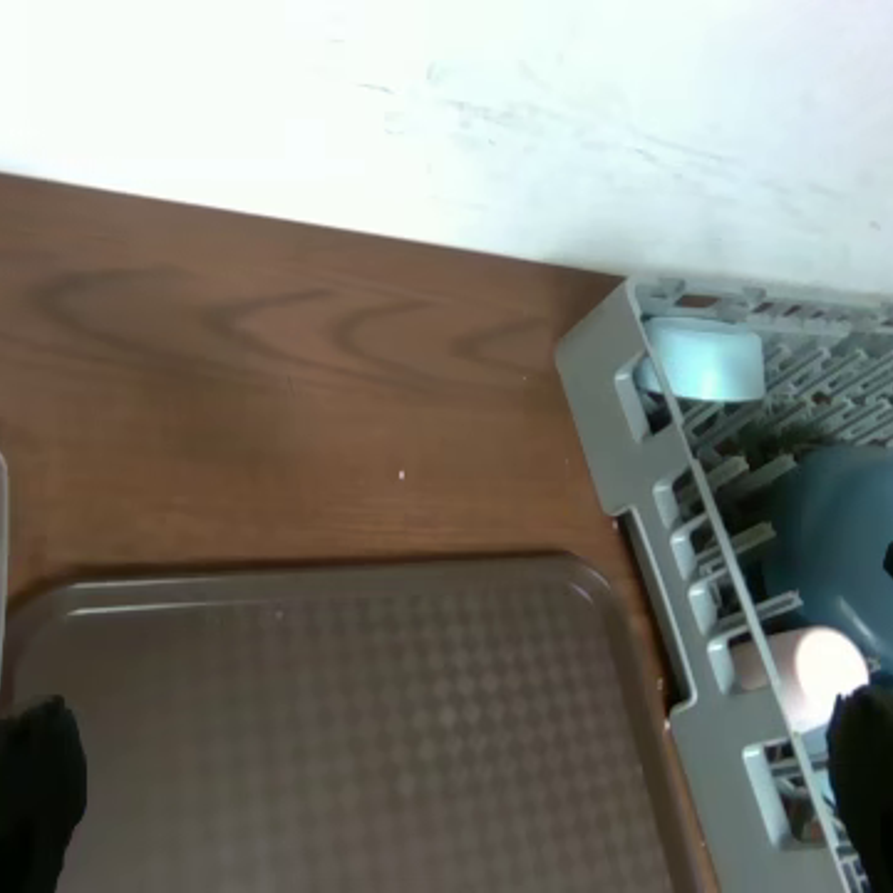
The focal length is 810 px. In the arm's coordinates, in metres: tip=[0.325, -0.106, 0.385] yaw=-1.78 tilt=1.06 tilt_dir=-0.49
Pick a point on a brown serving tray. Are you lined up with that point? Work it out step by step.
Brown serving tray: at (370, 728)
Spot straight below the gripper: (102, 874)
Error right in the picture ≈ 0.138 m
Error up in the picture ≈ 0.083 m
Picture right, in the arm's axes = (cos(yaw), sin(yaw)) = (cos(-1.78), sin(-1.78)) = (-0.208, -0.978)
Picture up, in the arm's axes = (-sin(yaw), cos(yaw)) = (0.978, -0.208)
Move = error right × picture right + error up × picture up = 0.138 × (-0.208, -0.978) + 0.083 × (0.978, -0.208) = (0.052, -0.152) m
Goal = tip + move = (0.325, -0.106) + (0.052, -0.152) = (0.377, -0.258) m
Distance to move = √(0.052² + (-0.152)²) = 0.161 m
Lined up (within 0.02 m)? 0.161 ≥ 0.02, so no
